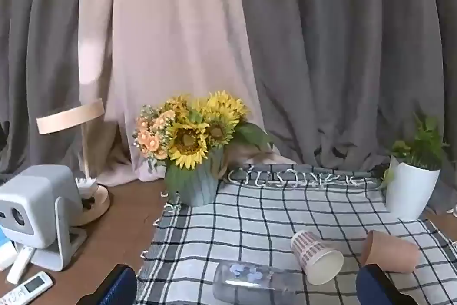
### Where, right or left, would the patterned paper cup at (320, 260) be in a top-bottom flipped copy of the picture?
right

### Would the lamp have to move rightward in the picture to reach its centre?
yes

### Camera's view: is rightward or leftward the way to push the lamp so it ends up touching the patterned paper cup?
rightward

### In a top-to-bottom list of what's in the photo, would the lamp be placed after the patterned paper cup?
no

